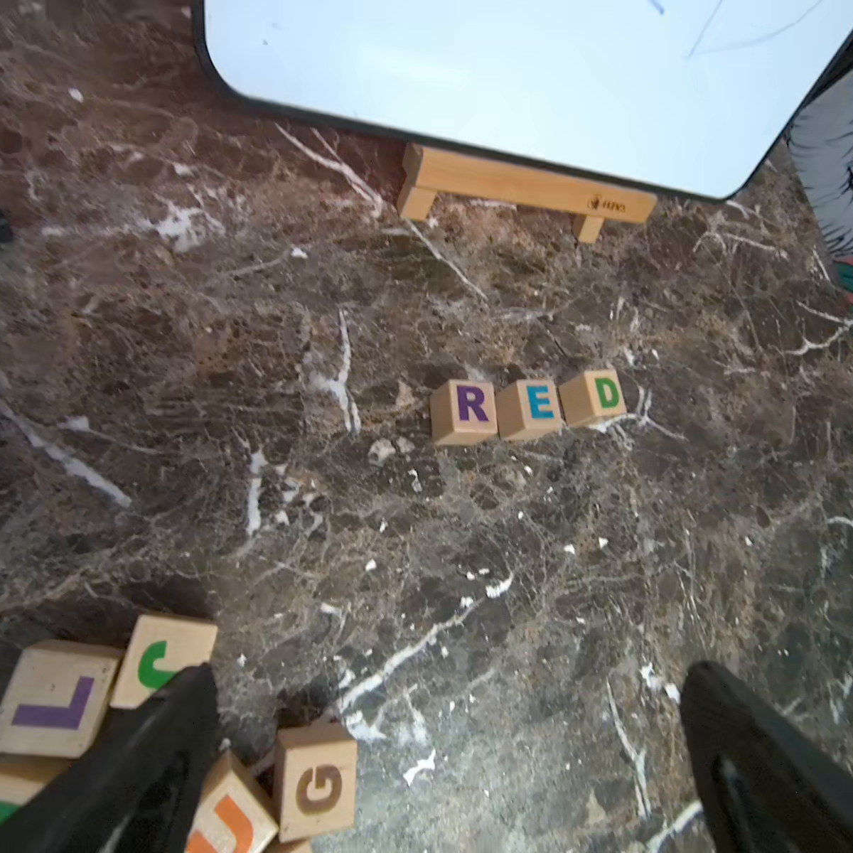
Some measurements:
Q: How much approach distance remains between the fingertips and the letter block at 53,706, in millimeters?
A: 43
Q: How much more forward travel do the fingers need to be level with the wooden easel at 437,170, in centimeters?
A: 24.9
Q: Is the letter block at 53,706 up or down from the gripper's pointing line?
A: down
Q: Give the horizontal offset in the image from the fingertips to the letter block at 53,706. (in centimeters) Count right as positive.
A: -13.6
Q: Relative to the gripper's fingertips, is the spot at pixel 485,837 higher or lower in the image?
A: lower
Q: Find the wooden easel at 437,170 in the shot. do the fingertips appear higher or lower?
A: lower
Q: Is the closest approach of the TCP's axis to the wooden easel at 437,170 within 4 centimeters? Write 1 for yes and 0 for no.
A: 0
